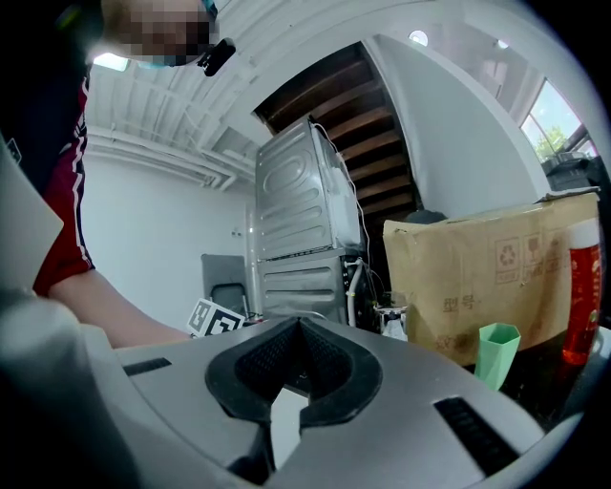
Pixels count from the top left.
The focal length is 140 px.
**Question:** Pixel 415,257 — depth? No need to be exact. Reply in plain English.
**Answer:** That's 21cm.

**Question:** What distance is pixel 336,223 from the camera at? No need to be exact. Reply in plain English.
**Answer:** Around 61cm.

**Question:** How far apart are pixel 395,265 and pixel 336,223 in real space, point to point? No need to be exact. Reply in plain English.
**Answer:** My estimate is 36cm.

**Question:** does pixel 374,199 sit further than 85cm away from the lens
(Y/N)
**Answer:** Y

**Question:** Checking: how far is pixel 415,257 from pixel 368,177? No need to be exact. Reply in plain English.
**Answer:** Roughly 169cm.

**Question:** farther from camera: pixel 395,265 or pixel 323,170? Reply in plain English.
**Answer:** Looks like pixel 323,170.

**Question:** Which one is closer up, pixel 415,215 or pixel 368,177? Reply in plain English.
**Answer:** It looks like pixel 415,215 is nearer.

